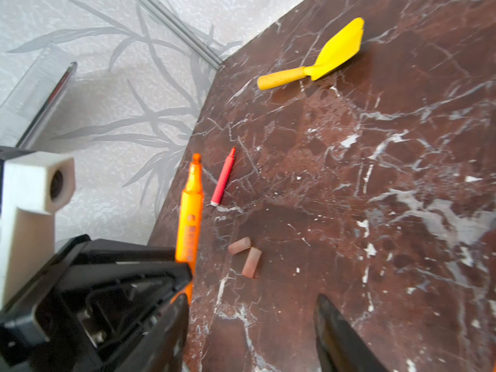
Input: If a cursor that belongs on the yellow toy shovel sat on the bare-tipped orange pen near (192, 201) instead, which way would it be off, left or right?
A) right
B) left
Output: B
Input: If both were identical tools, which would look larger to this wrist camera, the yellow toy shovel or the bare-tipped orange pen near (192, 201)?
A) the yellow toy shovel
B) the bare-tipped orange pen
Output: B
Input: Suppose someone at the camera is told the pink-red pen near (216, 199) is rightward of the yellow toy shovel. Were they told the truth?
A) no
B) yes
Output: A
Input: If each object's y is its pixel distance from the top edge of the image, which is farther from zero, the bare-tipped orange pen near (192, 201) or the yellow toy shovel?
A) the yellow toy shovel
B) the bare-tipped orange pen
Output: B
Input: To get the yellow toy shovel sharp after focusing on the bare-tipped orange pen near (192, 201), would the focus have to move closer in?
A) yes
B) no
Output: B
